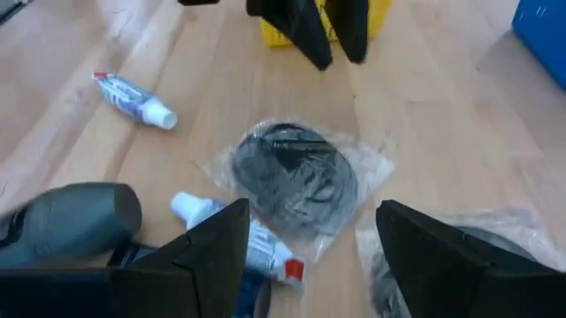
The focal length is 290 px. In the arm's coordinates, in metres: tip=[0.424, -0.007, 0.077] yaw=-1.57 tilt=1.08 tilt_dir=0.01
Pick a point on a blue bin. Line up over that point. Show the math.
Blue bin: pixel (539, 21)
Where the gripper would land: (307, 281)
Offset right in the picture ≈ 0.243 m
Offset up in the picture ≈ 0.238 m
Picture right, in the arm's axes = (cos(yaw), sin(yaw)) = (cos(-1.57), sin(-1.57)) = (0.001, -1.000)
Picture up, in the arm's axes = (-sin(yaw), cos(yaw)) = (1.000, 0.001)
Move = offset right · picture right + offset up · picture up = 0.243 · (0.001, -1.000) + 0.238 · (1.000, 0.001) = (0.238, -0.243) m
Target = tip + move = (0.424, -0.007) + (0.238, -0.243) = (0.662, -0.250) m
Length of the move = √(0.238² + (-0.243)²) = 0.340 m
Lined up already (within 0.02 m)? 0.340 ≥ 0.02, so no
